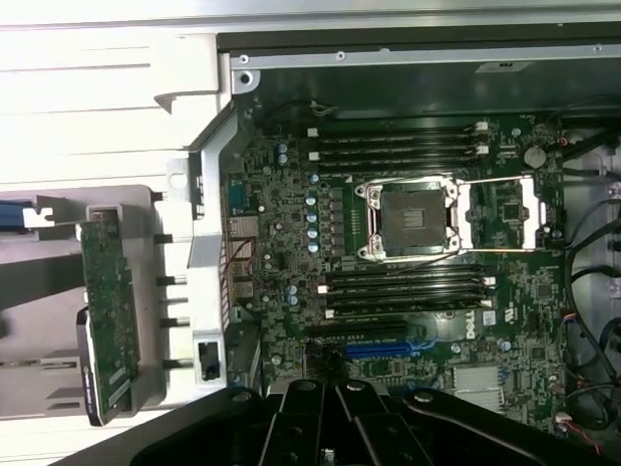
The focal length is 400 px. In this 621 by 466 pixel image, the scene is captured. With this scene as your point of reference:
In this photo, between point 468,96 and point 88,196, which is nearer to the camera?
point 468,96

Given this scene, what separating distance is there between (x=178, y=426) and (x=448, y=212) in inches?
12.48

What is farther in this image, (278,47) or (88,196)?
(88,196)

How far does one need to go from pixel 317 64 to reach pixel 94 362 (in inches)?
10.19

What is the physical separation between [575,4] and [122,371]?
1.693 feet

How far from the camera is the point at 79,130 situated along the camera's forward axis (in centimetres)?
36.2

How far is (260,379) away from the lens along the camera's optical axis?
0.342m

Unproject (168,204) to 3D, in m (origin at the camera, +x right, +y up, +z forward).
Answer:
(-0.133, 0.027, 0.367)

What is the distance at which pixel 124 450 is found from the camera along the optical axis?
0.249 ft

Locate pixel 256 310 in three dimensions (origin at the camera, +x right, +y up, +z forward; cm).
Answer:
(-4.9, -7.0, 35.3)

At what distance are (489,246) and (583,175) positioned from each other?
0.394ft

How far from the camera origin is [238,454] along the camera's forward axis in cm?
9.7

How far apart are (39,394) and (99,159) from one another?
0.225m

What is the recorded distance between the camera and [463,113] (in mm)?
350

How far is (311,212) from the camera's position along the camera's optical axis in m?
0.350

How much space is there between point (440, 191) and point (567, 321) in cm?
16.6

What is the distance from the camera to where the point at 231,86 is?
0.204m

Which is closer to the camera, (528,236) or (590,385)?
(528,236)

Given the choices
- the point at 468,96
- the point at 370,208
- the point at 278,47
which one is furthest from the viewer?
the point at 370,208

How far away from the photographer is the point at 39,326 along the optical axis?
0.358 metres

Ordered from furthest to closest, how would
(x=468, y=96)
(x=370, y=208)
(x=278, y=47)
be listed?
(x=370, y=208) → (x=468, y=96) → (x=278, y=47)

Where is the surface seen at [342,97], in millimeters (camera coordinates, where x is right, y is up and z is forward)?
(23, 96, 280)

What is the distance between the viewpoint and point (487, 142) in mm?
350
